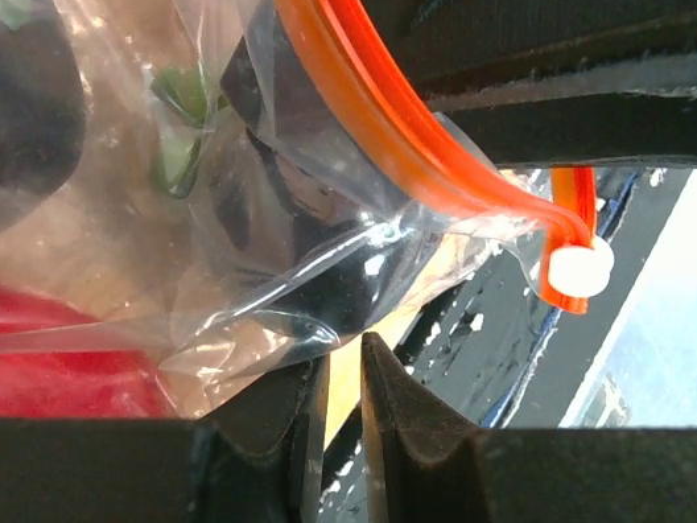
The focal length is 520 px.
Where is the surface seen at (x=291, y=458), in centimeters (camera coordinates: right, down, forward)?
(-0.8, 2.8, 7.1)

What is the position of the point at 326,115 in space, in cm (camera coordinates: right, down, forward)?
(-0.4, -2.4, 8.7)

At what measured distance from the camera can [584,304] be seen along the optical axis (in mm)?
142

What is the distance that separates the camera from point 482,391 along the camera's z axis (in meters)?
0.231

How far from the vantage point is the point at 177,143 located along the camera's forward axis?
13.2cm

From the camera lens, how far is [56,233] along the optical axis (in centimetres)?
12.5

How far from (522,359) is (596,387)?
78 millimetres

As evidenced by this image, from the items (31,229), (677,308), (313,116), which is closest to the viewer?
(313,116)

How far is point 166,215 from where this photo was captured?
0.435ft

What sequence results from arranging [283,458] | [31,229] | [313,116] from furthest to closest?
[31,229]
[313,116]
[283,458]

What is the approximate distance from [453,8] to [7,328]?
11.7cm

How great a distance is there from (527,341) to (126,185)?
19.1cm

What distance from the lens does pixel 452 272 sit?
0.653 ft

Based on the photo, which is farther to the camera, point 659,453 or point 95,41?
point 95,41

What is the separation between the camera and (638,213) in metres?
0.285

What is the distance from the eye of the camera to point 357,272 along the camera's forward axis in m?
0.116

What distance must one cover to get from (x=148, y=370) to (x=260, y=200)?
0.184ft

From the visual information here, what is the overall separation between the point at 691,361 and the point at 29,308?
422mm

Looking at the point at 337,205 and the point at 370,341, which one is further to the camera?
the point at 370,341

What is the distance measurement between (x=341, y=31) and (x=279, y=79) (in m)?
0.017

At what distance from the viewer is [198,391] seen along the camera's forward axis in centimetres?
13.9

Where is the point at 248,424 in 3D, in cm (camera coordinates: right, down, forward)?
(-1.5, 2.5, 7.7)
